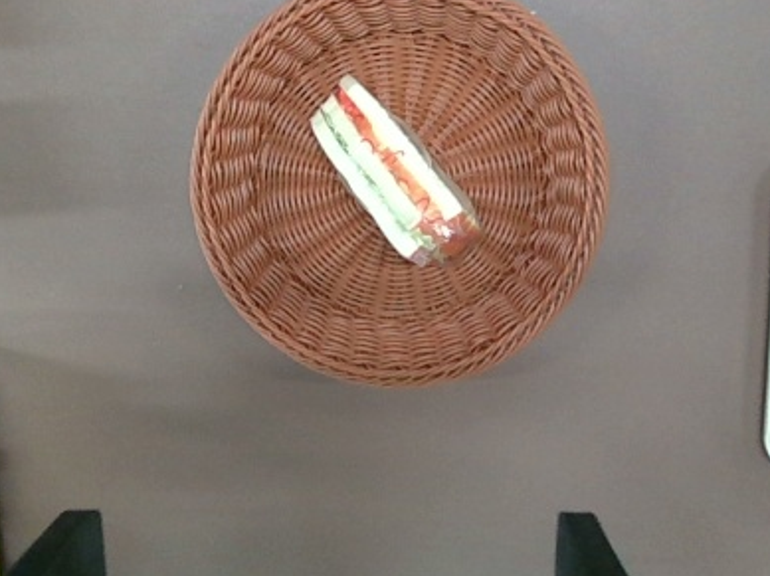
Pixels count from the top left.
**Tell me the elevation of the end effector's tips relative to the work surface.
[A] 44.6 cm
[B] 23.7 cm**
A

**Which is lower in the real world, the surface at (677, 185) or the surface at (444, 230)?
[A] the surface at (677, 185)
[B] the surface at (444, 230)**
A

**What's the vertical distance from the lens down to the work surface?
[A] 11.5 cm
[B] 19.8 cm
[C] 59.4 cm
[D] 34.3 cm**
C

